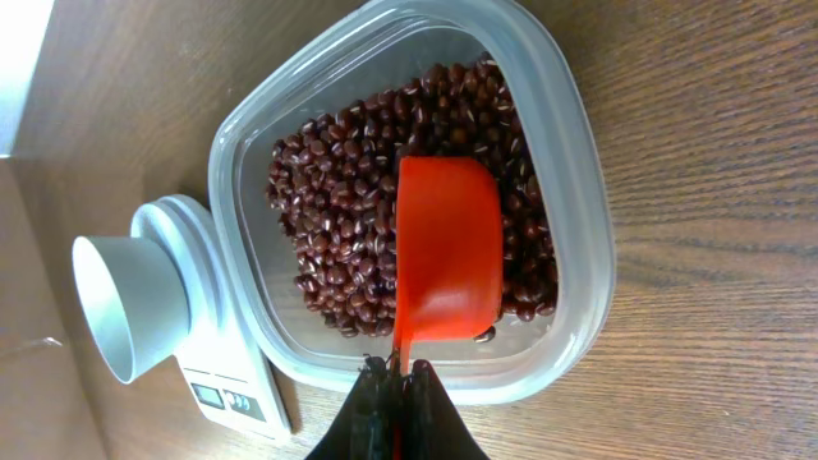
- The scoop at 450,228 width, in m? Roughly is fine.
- 0.03 m
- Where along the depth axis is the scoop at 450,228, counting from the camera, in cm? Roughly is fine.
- 11 cm
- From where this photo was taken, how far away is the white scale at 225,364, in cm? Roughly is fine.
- 34 cm
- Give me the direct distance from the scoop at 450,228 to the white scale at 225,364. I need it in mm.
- 307 mm
